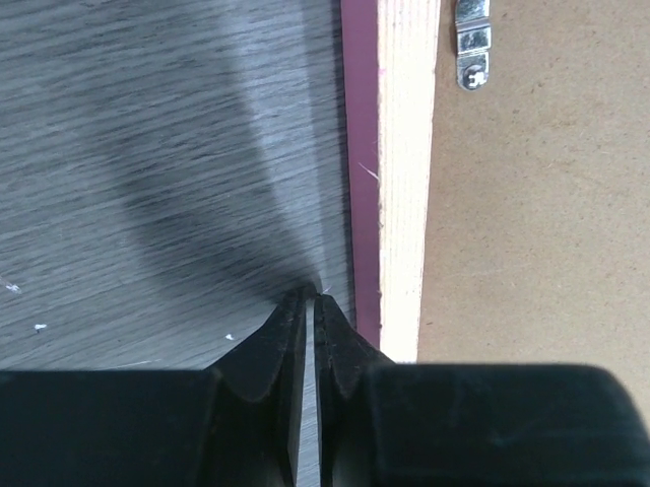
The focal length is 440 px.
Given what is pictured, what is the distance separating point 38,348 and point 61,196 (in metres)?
0.049

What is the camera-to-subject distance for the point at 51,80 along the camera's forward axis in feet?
0.305

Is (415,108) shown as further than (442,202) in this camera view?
No

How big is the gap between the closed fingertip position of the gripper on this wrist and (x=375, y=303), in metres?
0.024

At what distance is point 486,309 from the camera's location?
0.181 metres

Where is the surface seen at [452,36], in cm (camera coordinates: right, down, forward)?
(3.4, -5.5, 11.7)

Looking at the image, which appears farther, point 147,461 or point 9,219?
point 9,219

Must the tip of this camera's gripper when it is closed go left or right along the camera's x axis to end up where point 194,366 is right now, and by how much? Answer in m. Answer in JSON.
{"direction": "left", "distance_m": 0.039}

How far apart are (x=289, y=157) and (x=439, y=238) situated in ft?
0.204

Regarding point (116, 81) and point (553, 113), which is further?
point (553, 113)

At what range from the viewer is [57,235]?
110mm

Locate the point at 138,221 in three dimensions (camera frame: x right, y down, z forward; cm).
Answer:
(-5.0, -0.6, 11.6)

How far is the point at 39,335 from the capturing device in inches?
4.79

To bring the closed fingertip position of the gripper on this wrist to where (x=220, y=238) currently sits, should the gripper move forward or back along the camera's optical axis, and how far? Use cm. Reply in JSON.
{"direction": "back", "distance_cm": 2.1}

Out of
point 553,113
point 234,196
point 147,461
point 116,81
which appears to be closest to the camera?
point 147,461

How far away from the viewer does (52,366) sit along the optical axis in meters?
0.129

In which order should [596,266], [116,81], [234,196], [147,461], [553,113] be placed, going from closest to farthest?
[147,461] < [116,81] < [234,196] < [553,113] < [596,266]

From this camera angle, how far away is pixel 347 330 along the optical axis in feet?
0.345

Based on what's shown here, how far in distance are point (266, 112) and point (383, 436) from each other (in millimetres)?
97

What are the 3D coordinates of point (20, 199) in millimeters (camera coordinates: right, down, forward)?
(-73, -11, 102)

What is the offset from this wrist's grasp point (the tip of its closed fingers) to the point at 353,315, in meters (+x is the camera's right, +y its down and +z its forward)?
(0.017, 0.008, 0.015)

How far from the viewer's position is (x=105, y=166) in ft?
0.347

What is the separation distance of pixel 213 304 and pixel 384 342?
0.064 metres

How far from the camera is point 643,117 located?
157 mm

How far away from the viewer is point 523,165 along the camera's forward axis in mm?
150

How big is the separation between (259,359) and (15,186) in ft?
0.235

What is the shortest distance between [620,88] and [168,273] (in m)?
0.158
